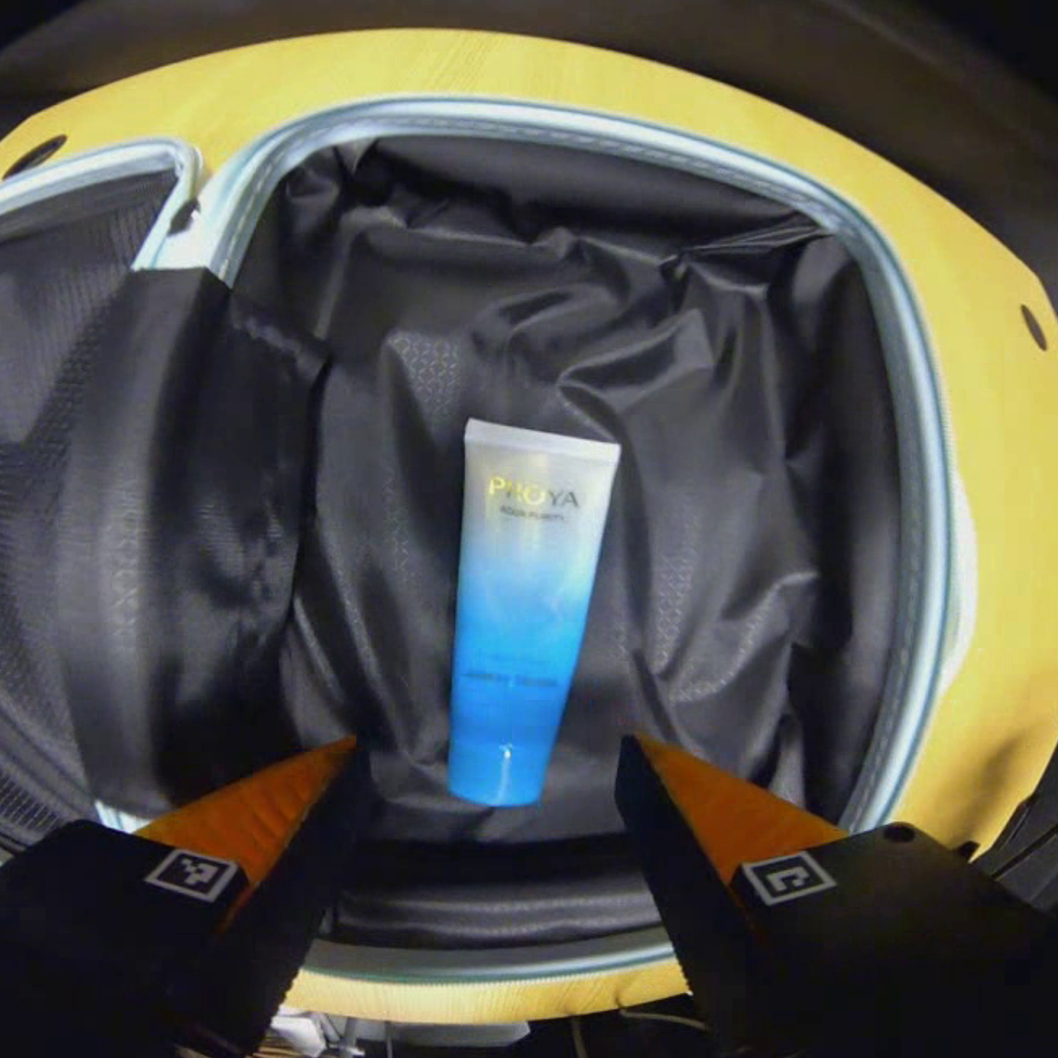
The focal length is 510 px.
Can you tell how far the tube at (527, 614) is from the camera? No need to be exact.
The tube at (527, 614) sits about 14 cm away.

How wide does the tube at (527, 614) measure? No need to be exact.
About 4 cm.

